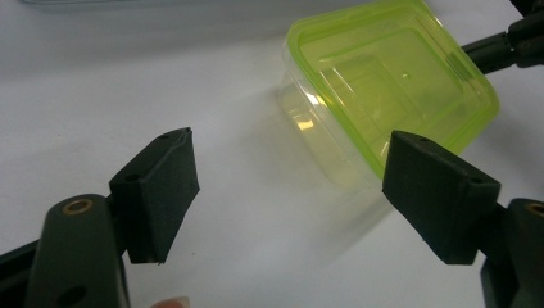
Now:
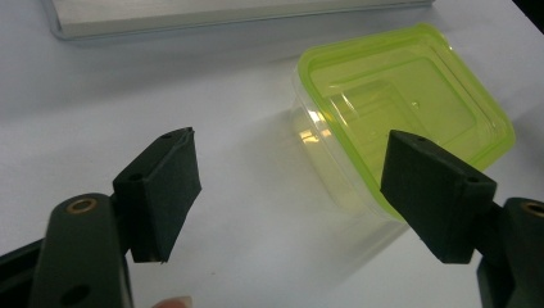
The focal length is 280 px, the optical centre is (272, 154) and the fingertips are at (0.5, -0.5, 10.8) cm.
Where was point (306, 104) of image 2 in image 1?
[297, 80]
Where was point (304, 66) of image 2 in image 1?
[294, 39]
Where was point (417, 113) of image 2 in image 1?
[406, 86]
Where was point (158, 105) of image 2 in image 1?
[142, 83]
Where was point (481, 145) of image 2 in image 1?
[467, 116]
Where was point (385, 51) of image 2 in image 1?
[374, 24]
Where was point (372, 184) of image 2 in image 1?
[371, 158]
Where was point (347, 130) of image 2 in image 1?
[341, 105]
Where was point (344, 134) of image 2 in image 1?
[339, 109]
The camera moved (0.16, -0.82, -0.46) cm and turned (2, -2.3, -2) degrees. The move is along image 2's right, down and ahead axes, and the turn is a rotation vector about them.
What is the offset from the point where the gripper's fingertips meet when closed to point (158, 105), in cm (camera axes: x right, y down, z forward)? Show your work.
In image 1: (142, 83)
Lens distortion: small
Without the rotation = (142, 83) rotated by (-2, 2.3, 2) degrees = (159, 90)
Shift in y = 90 − 105 = -15 px
Pixels from centre = 90 − 154 = -64 px
Depth = (focal length × move down − pixels from centre × move ahead) / shift = (280 × (-0.82) − (-64) × (-0.46)) / (-15) = (-229.6 − 29.44) / (-15) = -259.04 / (-15) = 17.3 cm
Right of the camera = (x − centre x) × depth / focal length = (158 − 272) × 17.3 / 280 = -7.0 cm
Down from the camera = (y − centre y) × depth / focal length = (105 − 154) × 17.3 / 280 = -3.0 cm
Offset = (right, down, depth) − fingertips = (-7.0, -3.0, 17.3) − (0.5, -0.5, 10.8) = (-7.5, -2.5, 6.5) cm
Between the fingers? no
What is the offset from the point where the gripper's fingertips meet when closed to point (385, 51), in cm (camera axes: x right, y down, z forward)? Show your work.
In image 1: (374, 24)
Lens distortion: small, but the shift is too small to rely on once the turn is undone
Estimated depth ≈ 19.8 cm
Right of the camera = (x − centre x) × depth / focal length = (385 − 272) × 19.8 / 280 = 8.0 cm
Down from the camera = (y − centre y) × depth / focal length = (51 − 154) × 19.8 / 280 = -7.3 cm
Offset = (right, down, depth) − fingertips = (8.0, -7.3, 19.8) − (0.5, -0.5, 10.8) = (7.5, -6.8, 9.0) cm
Between the fingers? no
